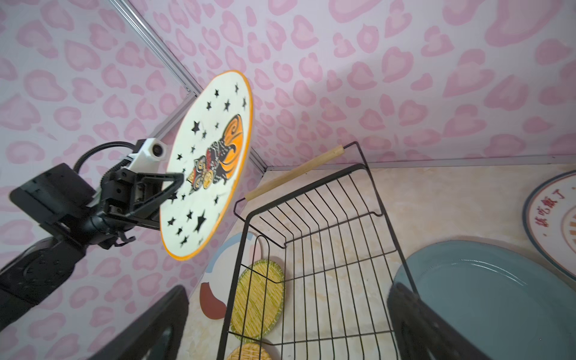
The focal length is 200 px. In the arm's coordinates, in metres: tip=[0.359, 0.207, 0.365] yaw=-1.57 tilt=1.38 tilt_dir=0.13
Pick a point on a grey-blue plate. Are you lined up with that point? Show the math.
Grey-blue plate: pixel (502, 300)
Where the gripper would land, going straight down: below the image
Offset right in the image ≈ 0.145 m
Offset up in the image ≈ 0.076 m
Image right, in the arm's axes = (cos(yaw), sin(yaw)) = (cos(-1.57), sin(-1.57)) = (0.001, -1.000)
Image up, in the arm's axes = (-sin(yaw), cos(yaw)) = (1.000, 0.001)
Move = offset right × image right + offset up × image up = 0.145 × (0.001, -1.000) + 0.076 × (1.000, 0.001) = (0.076, -0.145) m
Target = tip + move = (0.359, 0.207) + (0.076, -0.145) = (0.435, 0.062) m
Length of the move = √(0.076² + (-0.145)²) = 0.164 m
Lined up (within 0.02 m)? 0.164 ≥ 0.02, so no
